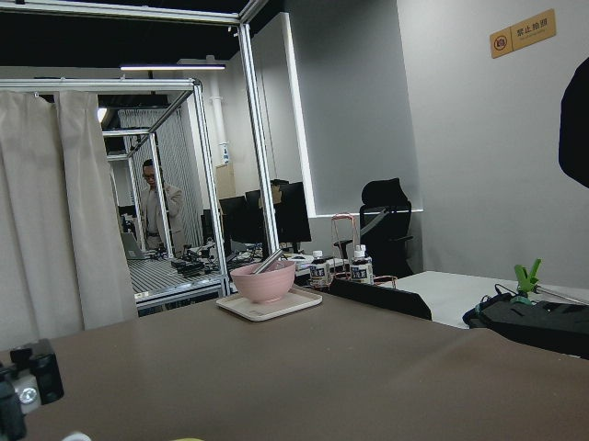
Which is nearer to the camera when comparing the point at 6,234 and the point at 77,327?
the point at 6,234

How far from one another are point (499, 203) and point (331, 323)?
216.6 centimetres

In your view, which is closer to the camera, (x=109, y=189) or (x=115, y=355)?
(x=115, y=355)

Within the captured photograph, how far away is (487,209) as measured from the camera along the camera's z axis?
109.99 inches

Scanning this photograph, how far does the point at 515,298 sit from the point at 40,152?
5.588 ft

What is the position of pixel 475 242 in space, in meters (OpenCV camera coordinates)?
(1.227, 0.157, 2.907)

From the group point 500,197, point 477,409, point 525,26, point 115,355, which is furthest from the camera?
point 500,197

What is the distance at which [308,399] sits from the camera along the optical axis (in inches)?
24.72

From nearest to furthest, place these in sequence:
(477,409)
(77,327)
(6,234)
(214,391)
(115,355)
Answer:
1. (477,409)
2. (214,391)
3. (115,355)
4. (6,234)
5. (77,327)

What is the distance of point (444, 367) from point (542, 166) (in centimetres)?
222.4

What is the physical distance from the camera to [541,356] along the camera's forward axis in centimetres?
65.2

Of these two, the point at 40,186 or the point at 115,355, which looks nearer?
the point at 115,355

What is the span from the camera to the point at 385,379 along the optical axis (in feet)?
2.143

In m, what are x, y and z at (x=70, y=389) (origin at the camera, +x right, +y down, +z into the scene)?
(-0.422, 0.319, 0.795)

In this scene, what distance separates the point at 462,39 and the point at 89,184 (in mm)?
2447

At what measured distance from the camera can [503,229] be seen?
271.5cm

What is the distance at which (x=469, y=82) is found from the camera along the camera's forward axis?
9.159 feet

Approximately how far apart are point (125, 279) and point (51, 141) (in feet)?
2.066

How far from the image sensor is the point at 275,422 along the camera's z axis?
57.6 cm

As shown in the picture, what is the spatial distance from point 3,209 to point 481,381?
65.16 inches

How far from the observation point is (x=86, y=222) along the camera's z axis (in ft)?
5.510

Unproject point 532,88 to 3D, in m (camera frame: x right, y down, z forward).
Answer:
(1.366, -0.755, 2.451)

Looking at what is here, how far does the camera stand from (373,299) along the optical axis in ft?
3.488
